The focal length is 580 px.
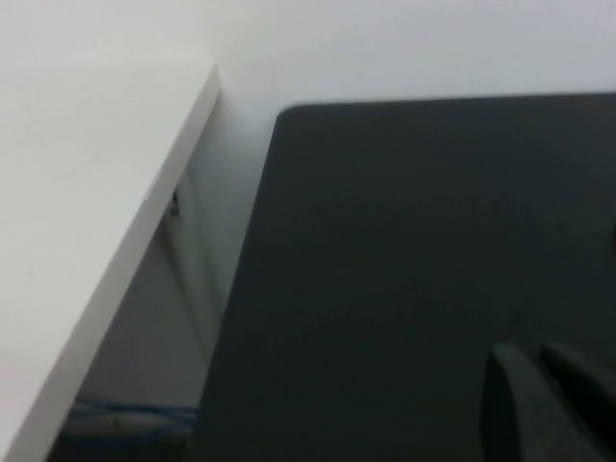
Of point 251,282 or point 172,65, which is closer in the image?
point 251,282

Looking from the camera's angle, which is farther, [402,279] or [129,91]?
[129,91]

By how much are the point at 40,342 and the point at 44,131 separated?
298mm

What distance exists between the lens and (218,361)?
1.304 ft

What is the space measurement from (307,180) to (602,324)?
0.940 ft

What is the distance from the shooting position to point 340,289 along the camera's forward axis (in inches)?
17.57

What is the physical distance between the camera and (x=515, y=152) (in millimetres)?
586

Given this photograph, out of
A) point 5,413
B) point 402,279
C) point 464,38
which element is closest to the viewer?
point 5,413

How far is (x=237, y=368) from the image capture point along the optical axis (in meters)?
0.39

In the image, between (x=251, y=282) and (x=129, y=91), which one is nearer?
(x=251, y=282)

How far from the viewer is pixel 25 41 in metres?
0.71

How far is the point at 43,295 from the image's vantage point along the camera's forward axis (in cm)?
39.9

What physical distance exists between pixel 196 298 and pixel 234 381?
0.53m

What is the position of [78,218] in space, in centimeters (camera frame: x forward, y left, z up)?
(46.6, 18.3, 1.4)

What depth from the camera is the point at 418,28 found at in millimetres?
648

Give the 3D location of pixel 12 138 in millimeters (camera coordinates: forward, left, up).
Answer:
(582, 294, 98)

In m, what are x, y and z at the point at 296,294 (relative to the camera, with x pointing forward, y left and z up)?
(0.445, 0.010, -0.043)

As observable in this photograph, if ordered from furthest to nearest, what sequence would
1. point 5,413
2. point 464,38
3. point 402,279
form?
point 464,38, point 402,279, point 5,413

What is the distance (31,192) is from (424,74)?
438mm

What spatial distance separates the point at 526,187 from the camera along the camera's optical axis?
53.7cm

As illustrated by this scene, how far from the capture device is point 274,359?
396 mm

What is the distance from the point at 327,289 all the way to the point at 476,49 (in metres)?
0.37

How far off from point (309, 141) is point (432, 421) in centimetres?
36.1
